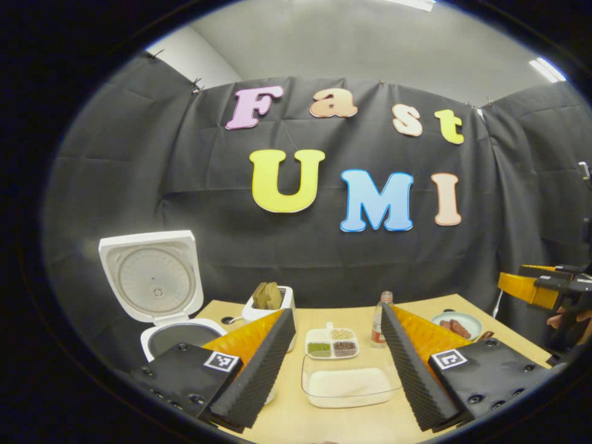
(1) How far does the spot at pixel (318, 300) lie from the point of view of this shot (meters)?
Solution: I'd say 0.937 m.
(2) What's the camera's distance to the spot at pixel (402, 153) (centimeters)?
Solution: Approximately 84.2 cm.
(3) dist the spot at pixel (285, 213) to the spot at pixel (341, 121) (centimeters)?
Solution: About 61.1 cm apart.
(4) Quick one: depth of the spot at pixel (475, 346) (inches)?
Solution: It's roughly 1.8 in from the lens.
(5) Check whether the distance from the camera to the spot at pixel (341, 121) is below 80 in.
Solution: Yes
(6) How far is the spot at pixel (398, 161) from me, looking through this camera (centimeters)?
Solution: The depth is 84.9 cm.
